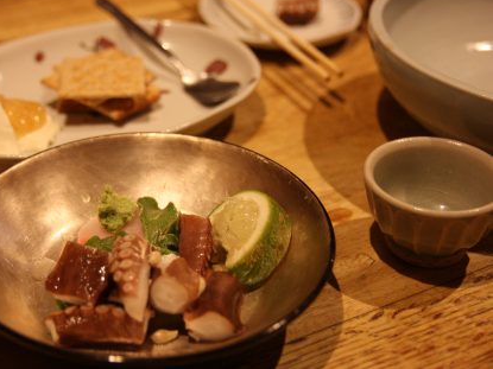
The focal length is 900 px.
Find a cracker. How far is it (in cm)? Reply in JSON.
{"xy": [101, 77], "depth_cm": 50.7}
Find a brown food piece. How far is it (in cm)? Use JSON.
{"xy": [95, 325], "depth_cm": 35.0}
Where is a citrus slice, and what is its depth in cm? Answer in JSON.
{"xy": [251, 235], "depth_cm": 38.2}
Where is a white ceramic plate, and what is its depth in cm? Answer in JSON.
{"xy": [64, 45], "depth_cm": 56.9}
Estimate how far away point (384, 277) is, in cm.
40.3
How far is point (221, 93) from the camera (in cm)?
51.7
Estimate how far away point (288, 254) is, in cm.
38.8
